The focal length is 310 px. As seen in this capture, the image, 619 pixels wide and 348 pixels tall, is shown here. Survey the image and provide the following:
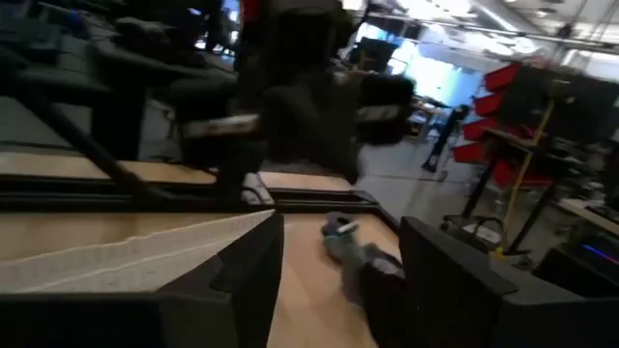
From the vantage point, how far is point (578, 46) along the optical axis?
14.368 ft

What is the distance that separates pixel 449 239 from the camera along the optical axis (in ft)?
0.272

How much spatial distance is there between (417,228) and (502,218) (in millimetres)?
2883

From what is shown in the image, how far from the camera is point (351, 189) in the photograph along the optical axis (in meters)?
0.834

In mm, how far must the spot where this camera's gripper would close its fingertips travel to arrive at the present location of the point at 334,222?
508

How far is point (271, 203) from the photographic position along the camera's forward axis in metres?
0.625

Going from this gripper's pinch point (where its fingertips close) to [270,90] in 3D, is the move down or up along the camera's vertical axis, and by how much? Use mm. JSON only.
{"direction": "up", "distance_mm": 79}

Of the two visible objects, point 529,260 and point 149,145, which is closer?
point 149,145

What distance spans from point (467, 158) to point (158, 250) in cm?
406.2

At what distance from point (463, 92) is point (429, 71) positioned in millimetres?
668

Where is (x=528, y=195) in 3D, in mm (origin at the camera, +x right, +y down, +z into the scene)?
(1841, 173, 2649)

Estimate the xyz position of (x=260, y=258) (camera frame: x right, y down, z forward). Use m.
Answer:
(-0.012, 0.020, 0.075)

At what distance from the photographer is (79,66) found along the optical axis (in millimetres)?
799

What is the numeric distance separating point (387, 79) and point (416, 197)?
130.06 inches

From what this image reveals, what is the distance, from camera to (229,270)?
67mm

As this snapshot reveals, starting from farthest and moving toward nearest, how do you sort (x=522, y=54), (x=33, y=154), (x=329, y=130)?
(x=522, y=54) > (x=33, y=154) > (x=329, y=130)

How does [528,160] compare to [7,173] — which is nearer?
[7,173]

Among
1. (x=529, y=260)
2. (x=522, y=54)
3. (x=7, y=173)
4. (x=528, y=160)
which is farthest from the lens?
(x=522, y=54)

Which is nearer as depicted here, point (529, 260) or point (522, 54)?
point (529, 260)

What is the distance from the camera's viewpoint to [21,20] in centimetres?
91.2

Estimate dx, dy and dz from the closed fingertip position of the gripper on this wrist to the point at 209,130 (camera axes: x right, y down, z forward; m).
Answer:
(-0.082, -0.050, 0.110)

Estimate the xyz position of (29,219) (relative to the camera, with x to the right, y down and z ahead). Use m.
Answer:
(-0.383, 0.060, 0.421)

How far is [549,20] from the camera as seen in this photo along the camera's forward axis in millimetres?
4597

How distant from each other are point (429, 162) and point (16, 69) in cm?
452.2

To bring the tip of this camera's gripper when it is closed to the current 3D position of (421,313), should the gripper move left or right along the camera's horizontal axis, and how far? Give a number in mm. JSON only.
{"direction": "right", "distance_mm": 20}

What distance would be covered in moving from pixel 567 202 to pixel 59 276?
2577 millimetres

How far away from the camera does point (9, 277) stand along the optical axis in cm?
30.8
